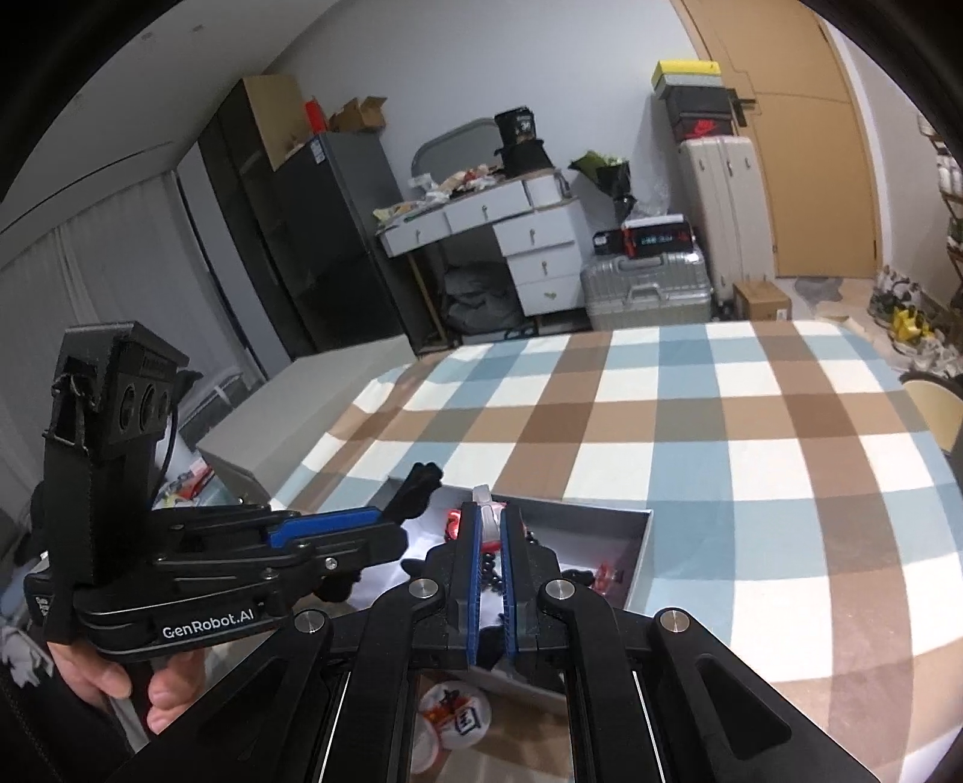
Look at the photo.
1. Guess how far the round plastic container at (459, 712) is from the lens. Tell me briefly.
It's 15.1 cm away.
